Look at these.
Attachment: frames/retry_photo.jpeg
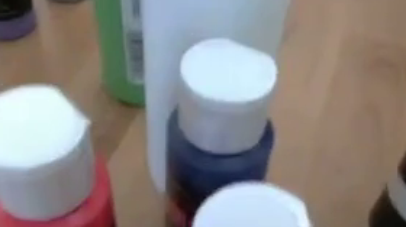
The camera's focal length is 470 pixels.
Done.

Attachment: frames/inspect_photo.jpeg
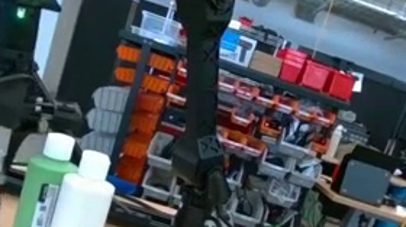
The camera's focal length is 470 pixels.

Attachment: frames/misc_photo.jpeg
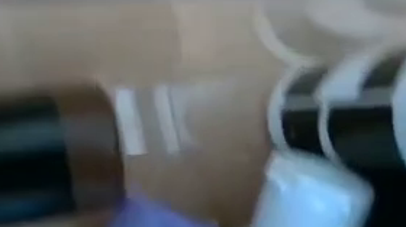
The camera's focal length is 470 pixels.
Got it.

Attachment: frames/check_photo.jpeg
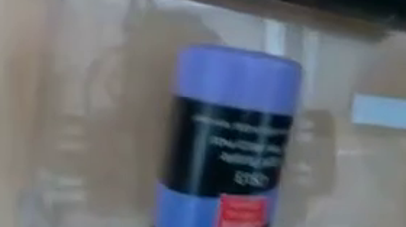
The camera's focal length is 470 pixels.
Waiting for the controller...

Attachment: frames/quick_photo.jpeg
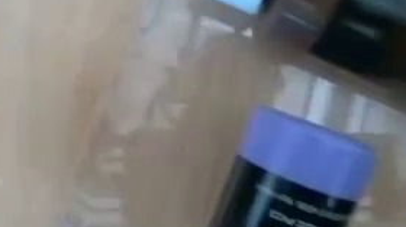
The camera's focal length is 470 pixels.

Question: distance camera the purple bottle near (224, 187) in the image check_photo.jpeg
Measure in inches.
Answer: 4.7

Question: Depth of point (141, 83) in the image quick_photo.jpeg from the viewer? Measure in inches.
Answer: 5.4

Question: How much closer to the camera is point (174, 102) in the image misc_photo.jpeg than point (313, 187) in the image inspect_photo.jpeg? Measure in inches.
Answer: 91.0

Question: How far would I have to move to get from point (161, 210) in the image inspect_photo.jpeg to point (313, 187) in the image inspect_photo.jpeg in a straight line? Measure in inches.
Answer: 69.0

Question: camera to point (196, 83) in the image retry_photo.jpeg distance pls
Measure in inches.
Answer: 4.9

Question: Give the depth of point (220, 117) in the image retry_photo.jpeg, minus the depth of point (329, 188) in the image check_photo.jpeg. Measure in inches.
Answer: -1.1

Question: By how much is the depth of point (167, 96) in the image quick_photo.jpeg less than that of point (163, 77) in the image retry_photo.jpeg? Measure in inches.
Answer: 1.5

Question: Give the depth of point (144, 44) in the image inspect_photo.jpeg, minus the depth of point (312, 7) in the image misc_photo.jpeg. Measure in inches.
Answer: 96.4

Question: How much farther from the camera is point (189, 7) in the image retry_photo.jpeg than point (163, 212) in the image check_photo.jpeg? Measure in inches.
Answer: 1.0

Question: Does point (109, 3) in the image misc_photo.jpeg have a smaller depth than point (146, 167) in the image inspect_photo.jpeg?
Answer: yes

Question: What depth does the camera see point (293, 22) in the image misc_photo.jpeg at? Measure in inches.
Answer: 6.4

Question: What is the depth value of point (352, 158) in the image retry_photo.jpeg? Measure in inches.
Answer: 9.5

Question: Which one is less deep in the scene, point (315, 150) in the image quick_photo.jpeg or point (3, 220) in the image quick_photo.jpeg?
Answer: point (315, 150) in the image quick_photo.jpeg

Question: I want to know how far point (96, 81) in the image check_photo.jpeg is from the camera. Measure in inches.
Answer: 5.7

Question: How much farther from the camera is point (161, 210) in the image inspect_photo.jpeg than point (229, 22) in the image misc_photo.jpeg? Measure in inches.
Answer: 27.6

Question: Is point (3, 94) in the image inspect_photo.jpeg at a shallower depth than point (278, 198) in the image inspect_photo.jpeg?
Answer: yes

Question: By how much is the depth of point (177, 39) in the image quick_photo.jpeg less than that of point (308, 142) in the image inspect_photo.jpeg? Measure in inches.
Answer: 87.5

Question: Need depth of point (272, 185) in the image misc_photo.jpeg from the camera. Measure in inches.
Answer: 4.3

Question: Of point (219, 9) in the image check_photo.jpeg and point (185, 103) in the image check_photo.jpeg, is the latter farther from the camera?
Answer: no

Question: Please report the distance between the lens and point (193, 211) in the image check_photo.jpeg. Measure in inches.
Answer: 4.7

